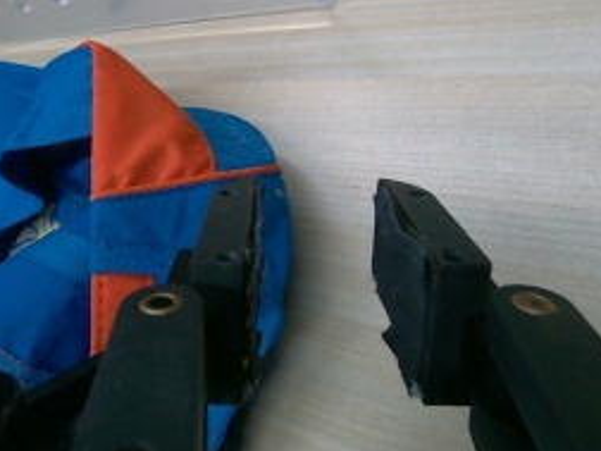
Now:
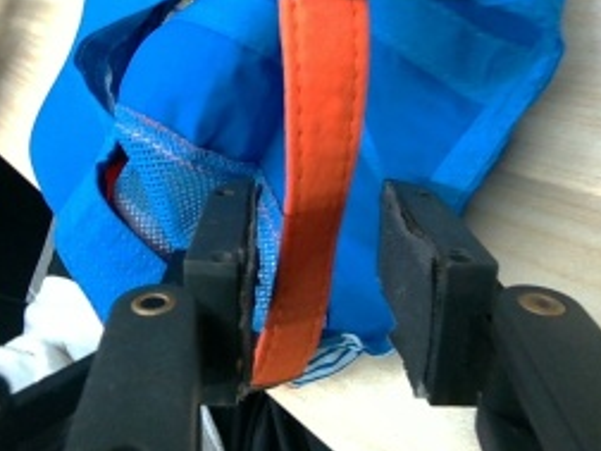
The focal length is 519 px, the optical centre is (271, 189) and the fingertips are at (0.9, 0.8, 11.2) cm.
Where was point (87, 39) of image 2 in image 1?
out of view
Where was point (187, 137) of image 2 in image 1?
[21, 359]
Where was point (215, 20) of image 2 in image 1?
[55, 261]
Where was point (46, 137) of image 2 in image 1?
out of view
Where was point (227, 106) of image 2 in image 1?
[60, 332]
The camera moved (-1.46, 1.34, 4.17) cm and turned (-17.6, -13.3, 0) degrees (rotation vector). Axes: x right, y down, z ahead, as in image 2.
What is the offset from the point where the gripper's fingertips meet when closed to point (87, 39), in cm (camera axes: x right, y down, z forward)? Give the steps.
Match in image 1: out of view, so can't triangulate
Depth ≈ 20.5 cm
Right of the camera = (x - centre x) × depth / focal length = (87 - 271) × 20.5 / 519 = -7.3 cm
Down from the camera = (y - centre y) × depth / focal length = (39 - 189) × 20.5 / 519 = -5.9 cm
From the fingertips = (right, down, depth) - fingertips = (-7.3, -5.9, 20.5) - (0.9, 0.8, 11.2) = (-8.2, -6.7, 9.3) cm
Between the fingers? no
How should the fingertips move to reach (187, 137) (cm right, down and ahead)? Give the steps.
Match in image 1: (21, 359)
Lens distortion: small
With the camera's turn undone = (21, 359) rotated by (17.6, 13.3, 0) degrees = (165, 187)
Disparity in y = 187 - 137 = 50 px
Pixels from centre = 187 - 189 = -2 px
Depth = (focal length × move down - pixels from centre × move ahead) / disparity = (519 × 1.34 - (-2) × 4.17) / 50 = (695.46 - (-8.34)) / 50 = 703.8 / 50 = 14.1 cm
Right of the camera = (x - centre x) × depth / focal length = (187 - 271) × 14.1 / 519 = -2.3 cm
Down from the camera = (y - centre y) × depth / focal length = (137 - 189) × 14.1 / 519 = -1.4 cm
From the fingertips = (right, down, depth) - fingertips = (-2.3, -1.4, 14.1) - (0.9, 0.8, 11.2) = (-3.2, -2.2, 2.9) cm
Between the fingers? no
